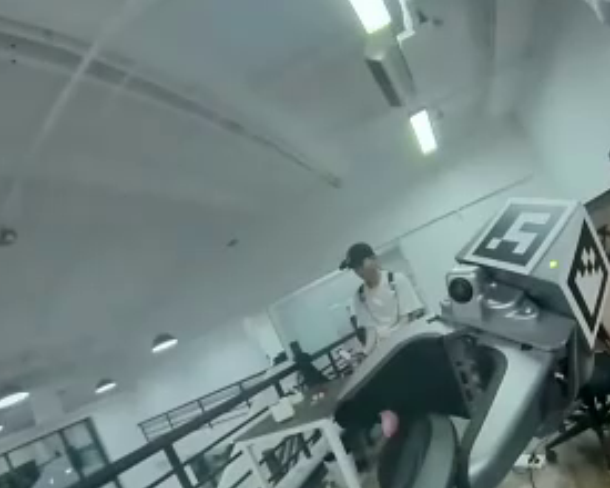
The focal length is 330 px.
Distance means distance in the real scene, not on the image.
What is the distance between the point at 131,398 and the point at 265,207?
4646mm

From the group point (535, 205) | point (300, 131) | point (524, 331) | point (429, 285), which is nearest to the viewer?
point (524, 331)

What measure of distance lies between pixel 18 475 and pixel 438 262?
8.501 m

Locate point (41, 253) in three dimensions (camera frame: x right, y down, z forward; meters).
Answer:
(-3.024, -0.096, 3.371)

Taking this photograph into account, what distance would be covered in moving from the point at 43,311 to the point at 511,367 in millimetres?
5539

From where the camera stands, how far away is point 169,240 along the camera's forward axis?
15.739ft

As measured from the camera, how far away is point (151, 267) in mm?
5051

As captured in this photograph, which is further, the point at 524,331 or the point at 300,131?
the point at 300,131

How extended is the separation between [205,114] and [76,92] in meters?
1.100

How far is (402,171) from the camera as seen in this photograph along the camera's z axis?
5775 mm

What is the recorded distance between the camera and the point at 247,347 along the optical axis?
5.821 meters

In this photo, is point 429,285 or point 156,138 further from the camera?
point 429,285

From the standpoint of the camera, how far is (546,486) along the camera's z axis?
121.2cm

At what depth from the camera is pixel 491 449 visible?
13.0 cm

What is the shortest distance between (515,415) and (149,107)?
320.2 centimetres

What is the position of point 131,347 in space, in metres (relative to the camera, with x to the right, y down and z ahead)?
(-3.541, 1.912, 6.100)

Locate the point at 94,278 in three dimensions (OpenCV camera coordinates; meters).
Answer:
(-2.973, 0.321, 4.332)

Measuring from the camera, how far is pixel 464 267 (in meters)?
0.262

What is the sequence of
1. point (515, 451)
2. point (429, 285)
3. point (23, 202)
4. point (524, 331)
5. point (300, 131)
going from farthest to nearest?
point (429, 285), point (300, 131), point (23, 202), point (524, 331), point (515, 451)

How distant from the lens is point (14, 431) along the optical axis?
4.231 meters

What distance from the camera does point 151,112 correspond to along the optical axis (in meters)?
2.805

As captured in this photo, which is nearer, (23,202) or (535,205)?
(535,205)

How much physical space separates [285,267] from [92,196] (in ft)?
11.390
